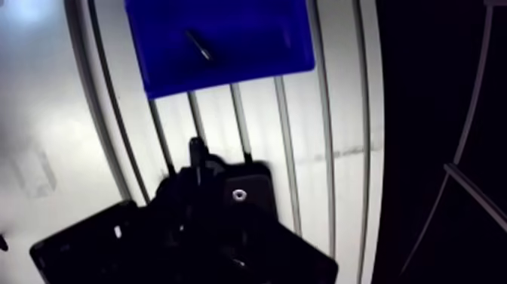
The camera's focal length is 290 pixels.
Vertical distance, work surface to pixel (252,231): 0.22 m.
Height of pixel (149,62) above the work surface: 0.02 m.
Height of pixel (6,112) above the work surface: 0.00 m.
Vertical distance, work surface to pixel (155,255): 0.25 m.
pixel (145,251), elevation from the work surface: 0.24 m.
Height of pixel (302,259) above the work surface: 0.24 m.
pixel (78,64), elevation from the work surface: 0.00 m.
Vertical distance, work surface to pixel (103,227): 0.22 m.
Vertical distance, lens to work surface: 0.31 m.
